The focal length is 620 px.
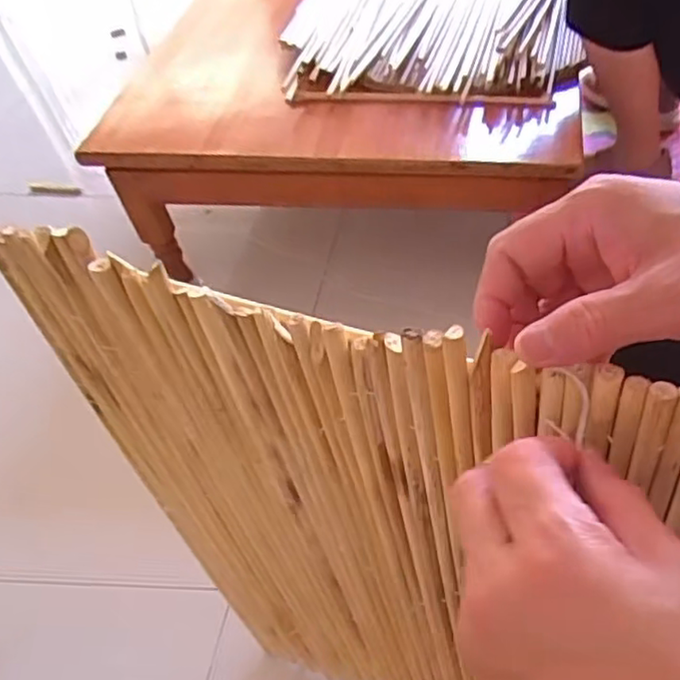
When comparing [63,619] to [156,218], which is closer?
[63,619]

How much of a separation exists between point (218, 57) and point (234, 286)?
0.597 meters

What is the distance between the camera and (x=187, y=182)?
3.420 feet

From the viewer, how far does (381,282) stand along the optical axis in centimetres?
124.1

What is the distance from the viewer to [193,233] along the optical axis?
1.286 meters

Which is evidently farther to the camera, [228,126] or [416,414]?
[228,126]

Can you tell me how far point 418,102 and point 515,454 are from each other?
3.056ft

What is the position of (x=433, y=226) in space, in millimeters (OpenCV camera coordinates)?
(183, -201, 1219)

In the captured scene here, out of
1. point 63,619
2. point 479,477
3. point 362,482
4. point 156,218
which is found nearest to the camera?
point 479,477

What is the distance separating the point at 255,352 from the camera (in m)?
0.327

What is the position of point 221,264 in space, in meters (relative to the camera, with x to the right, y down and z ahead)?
(-0.209, -0.125, 1.342)

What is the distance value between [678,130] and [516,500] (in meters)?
1.432

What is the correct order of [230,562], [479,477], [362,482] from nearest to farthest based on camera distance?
[479,477], [362,482], [230,562]

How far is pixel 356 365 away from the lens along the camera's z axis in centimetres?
29.1

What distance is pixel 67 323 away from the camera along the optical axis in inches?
16.18

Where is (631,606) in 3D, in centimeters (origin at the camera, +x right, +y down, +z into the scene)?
(7.8, 7.1, 14.5)

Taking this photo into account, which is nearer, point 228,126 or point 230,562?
point 230,562

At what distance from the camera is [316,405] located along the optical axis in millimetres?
325

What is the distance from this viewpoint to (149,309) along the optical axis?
35.2 cm

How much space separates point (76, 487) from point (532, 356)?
1006mm

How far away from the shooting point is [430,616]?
0.410 m

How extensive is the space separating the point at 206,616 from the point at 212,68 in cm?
134.7

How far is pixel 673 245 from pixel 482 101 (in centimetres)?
88.5
